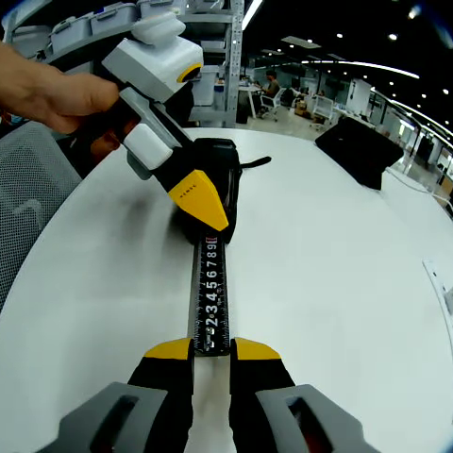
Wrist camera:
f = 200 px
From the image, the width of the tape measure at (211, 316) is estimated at 2.3 centimetres.
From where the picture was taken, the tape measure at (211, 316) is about 12.2 centimetres away.
